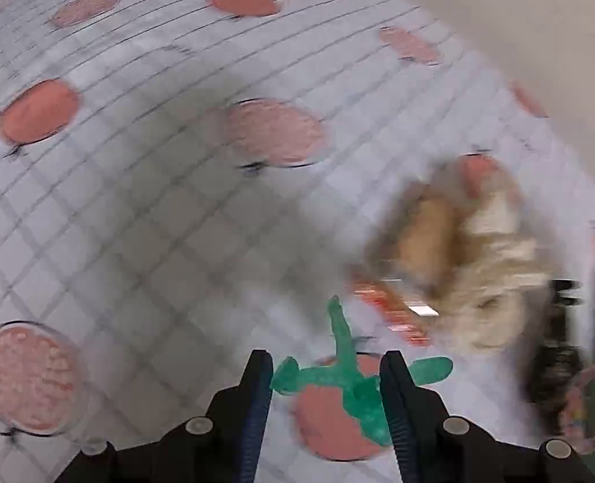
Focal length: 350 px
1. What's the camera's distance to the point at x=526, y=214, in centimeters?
Around 26.9 centimeters.
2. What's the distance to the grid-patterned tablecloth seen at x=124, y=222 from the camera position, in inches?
Around 7.1 inches.
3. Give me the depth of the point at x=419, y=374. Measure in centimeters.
Around 15.4 centimeters.
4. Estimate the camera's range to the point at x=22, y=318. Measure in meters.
Around 0.144 meters.
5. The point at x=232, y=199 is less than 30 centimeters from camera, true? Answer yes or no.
Yes.
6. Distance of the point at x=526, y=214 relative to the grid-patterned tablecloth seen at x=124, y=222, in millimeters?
Around 315 millimeters.
